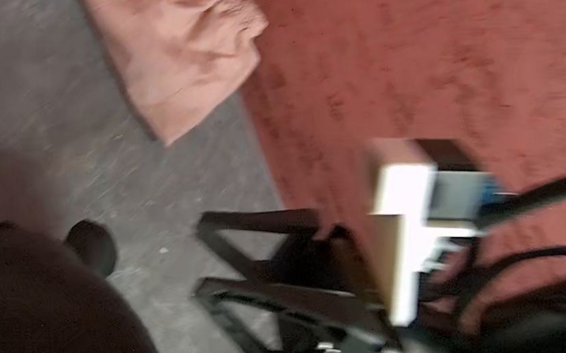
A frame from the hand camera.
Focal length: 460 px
What distance is the point at (464, 2) from the camera at? (Unit: inches)
26.2
How far away from the viewer does the point at (395, 79) sit? (Unit: inches)
28.6
Does the point at (211, 116) or the point at (413, 257) sit farther from the camera?
point at (211, 116)
So how far is the point at (464, 2) from the point at (332, 322)? (Unit: inches)
21.0
The point at (332, 322) is less than 6 inches from camera, true? True or false?
false
how far away is the point at (360, 327) from the point at (211, 116)
(Unit: inches)
18.6
What's the distance between the point at (20, 129) and the point at (395, 79)? (Unit: inches)
20.5
